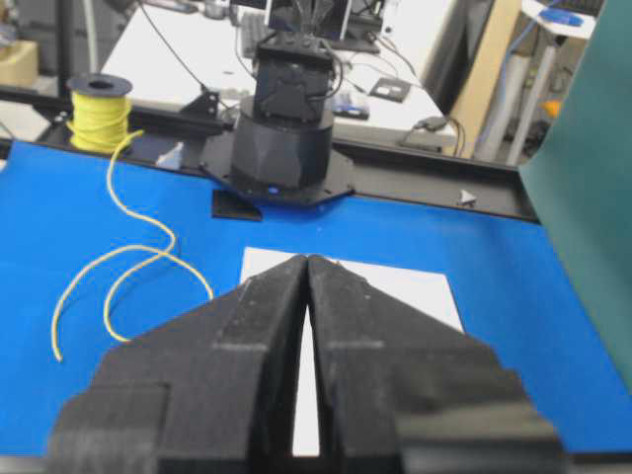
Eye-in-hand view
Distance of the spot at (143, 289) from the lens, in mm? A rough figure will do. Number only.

549

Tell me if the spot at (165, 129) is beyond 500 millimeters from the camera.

yes

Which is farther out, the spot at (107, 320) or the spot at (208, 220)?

spot at (208, 220)

